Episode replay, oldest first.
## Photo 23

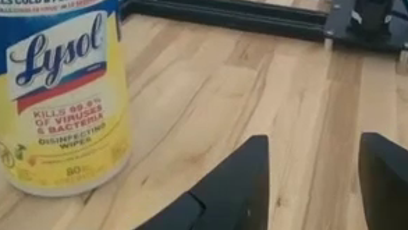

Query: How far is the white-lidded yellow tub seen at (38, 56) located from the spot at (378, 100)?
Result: 36.6 cm
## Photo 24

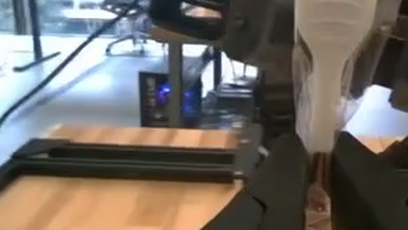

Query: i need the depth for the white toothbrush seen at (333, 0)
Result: 8.3 cm
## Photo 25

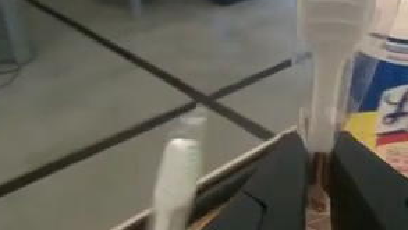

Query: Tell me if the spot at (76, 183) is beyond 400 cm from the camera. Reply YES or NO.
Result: NO
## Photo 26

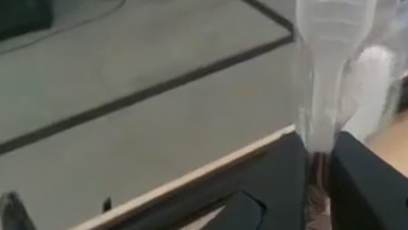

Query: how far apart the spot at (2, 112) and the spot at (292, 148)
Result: 216.5 cm
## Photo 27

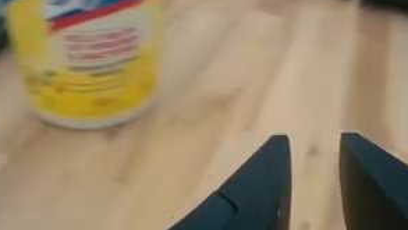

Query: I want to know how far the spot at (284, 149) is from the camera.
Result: 9.3 cm
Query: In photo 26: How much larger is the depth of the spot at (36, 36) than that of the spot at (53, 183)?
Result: 95.1 cm
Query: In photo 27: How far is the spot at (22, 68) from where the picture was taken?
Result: 35.6 cm
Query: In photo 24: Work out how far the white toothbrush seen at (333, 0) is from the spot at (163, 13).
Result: 13.2 cm
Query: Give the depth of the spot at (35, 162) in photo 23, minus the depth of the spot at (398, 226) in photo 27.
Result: 30.7 cm
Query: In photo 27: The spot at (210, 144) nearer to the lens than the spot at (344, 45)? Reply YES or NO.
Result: YES
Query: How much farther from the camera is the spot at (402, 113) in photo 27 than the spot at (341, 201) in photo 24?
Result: 32.5 cm
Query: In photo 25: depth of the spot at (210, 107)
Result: 236.8 cm
